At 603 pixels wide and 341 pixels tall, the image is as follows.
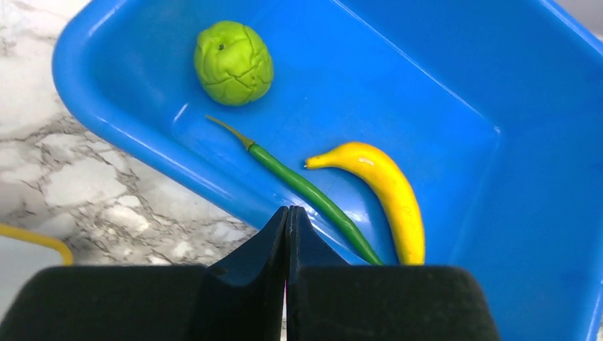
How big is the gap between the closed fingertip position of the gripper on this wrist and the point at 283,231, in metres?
0.038

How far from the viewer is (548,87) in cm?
31.4

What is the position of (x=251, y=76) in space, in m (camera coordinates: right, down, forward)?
(-0.043, -0.080, 0.250)

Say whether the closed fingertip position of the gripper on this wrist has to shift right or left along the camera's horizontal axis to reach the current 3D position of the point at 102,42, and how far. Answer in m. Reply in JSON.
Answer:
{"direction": "left", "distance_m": 0.106}

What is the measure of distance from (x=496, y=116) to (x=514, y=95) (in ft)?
0.116

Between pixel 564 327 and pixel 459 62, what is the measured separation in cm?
27.3

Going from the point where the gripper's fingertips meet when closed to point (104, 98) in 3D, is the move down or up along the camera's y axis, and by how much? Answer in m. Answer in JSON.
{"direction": "up", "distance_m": 0.059}

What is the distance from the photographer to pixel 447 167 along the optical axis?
0.360 metres

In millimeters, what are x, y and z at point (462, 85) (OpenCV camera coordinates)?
(192, -108, 372)

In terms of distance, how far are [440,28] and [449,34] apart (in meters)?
0.011

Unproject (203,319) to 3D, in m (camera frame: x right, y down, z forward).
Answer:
(-0.011, 0.016, 0.033)

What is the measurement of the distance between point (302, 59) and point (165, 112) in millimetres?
152

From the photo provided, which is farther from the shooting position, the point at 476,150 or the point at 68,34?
the point at 476,150

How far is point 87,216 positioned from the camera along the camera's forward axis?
25.4cm

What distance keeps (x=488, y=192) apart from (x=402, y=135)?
125 mm

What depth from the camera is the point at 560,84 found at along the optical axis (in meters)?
0.305

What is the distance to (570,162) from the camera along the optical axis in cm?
29.3

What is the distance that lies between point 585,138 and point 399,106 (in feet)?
0.579

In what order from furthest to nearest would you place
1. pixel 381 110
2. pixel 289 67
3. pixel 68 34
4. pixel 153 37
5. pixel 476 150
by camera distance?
pixel 476 150 > pixel 381 110 > pixel 289 67 > pixel 153 37 > pixel 68 34

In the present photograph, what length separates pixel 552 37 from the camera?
0.287m

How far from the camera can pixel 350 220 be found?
30.4 centimetres

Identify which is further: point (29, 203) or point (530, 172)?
point (530, 172)

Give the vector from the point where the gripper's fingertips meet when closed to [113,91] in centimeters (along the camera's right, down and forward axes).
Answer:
(-11.0, -7.0, 3.9)

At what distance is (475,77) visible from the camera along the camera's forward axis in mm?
356

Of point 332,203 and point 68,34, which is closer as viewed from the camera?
point 68,34

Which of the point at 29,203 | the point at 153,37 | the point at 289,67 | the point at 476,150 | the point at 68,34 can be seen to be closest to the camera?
the point at 68,34

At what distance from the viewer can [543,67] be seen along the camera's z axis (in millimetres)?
307
